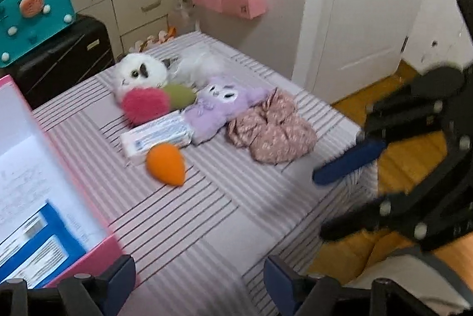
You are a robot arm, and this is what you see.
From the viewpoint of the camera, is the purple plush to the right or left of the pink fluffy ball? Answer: right
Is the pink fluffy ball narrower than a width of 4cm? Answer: no
